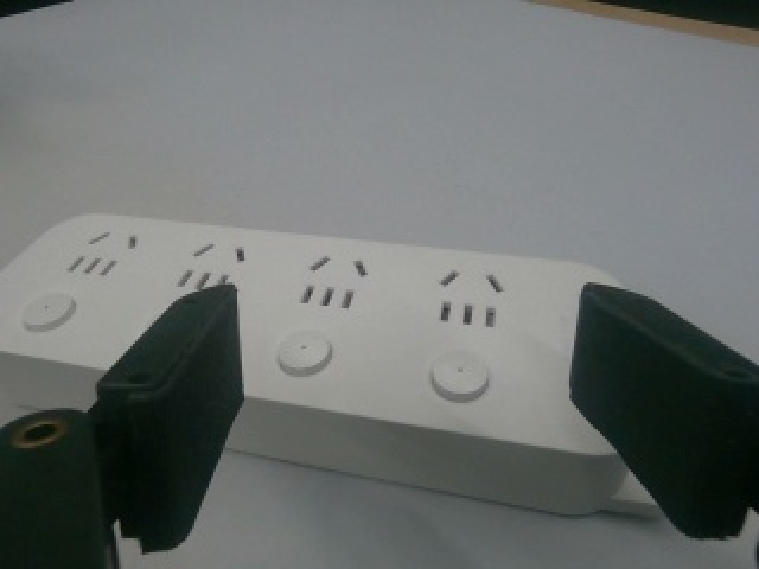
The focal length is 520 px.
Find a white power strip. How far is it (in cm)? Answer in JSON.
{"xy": [409, 340], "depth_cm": 14.4}
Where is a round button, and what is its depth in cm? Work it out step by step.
Pixel: (461, 375)
Opposite edges: (432, 376), (487, 376)
Size in the image = 487 − 432 = 55 px
Actual size ≈ 1.4 cm
Depth = focal length × actual size / size in the image = 520 × 1.4 / 55 = 13.2 cm
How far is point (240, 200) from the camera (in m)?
0.255
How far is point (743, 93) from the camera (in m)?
0.307
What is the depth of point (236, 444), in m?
0.153
